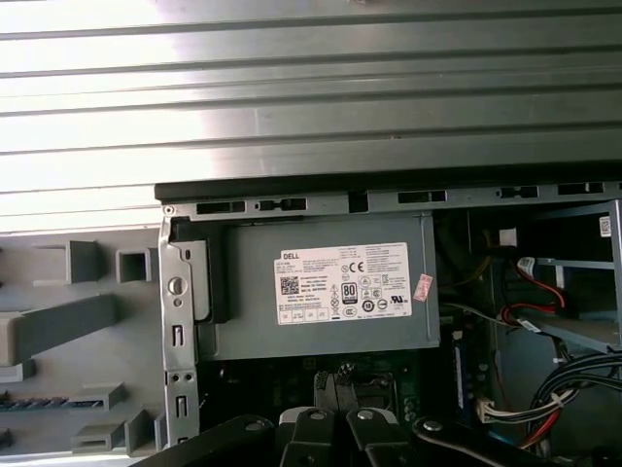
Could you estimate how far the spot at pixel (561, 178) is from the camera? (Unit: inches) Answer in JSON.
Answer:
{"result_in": 8.5}
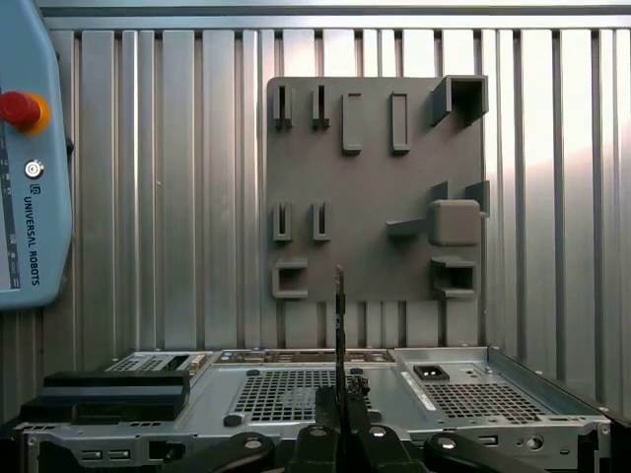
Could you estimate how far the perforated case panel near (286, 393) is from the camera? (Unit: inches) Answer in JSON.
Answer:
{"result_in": 10.6}
